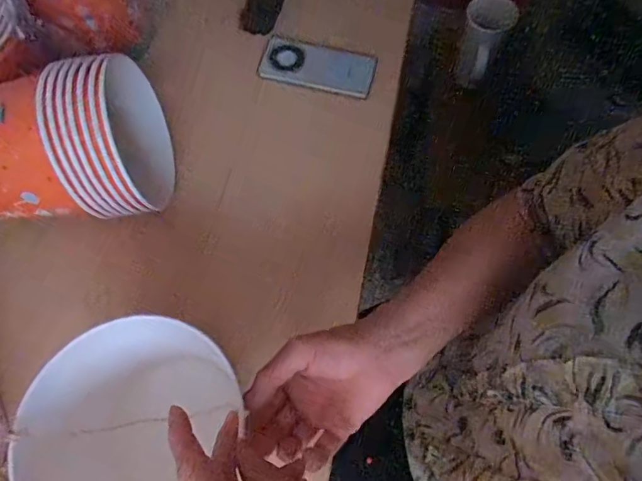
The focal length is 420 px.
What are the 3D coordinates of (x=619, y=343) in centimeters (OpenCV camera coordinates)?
(17.2, 5.9, 24.3)

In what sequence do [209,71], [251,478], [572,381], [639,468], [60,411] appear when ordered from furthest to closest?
[209,71], [60,411], [251,478], [572,381], [639,468]

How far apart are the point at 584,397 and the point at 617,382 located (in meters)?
0.02

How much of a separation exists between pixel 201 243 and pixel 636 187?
48.8 centimetres

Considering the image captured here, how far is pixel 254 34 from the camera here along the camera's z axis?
653 millimetres

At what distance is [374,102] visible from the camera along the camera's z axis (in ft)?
2.00

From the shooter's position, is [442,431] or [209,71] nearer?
[442,431]

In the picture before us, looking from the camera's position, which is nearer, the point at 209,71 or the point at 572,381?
the point at 572,381

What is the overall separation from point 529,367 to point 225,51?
59.6cm

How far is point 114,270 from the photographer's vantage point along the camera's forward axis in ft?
1.83

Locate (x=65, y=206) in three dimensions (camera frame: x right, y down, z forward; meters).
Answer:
(-0.262, -0.035, 0.433)

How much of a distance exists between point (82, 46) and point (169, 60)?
0.11 metres

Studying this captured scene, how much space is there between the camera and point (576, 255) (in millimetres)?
285

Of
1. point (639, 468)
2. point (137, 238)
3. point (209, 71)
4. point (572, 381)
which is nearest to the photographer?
point (639, 468)

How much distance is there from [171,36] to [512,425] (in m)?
0.62

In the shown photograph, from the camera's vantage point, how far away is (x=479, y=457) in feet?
1.15

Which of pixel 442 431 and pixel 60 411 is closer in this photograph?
pixel 60 411

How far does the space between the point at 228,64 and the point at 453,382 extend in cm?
54.8

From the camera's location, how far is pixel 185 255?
1.925 feet

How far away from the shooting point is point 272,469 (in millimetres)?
299

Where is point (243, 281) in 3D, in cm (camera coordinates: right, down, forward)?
(-11.4, 6.1, 62.0)

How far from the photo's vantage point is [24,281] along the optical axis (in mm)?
520

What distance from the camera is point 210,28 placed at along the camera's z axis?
2.100ft
